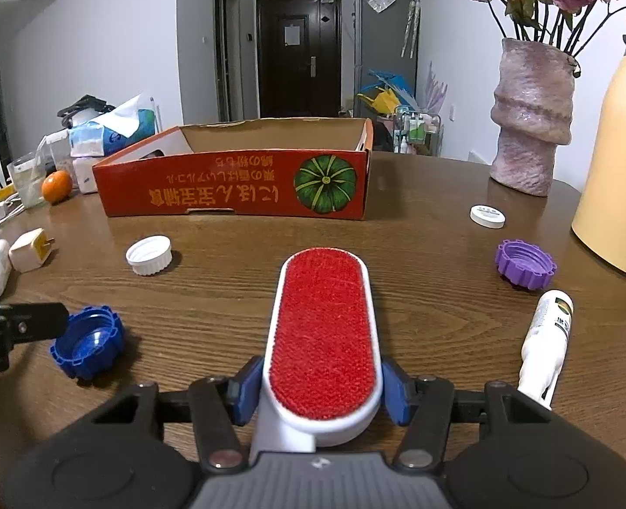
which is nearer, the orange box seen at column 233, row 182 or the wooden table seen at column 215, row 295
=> That's the wooden table.
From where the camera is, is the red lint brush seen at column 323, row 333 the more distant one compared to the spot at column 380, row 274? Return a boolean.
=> False
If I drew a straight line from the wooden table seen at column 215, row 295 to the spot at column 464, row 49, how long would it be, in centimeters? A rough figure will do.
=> My estimate is 174 centimeters.
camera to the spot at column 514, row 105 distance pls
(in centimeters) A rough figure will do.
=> It's roughly 37 centimeters from the lens.
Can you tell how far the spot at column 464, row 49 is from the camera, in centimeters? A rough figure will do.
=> Around 129 centimeters.
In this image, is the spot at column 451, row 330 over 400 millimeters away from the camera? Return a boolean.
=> False
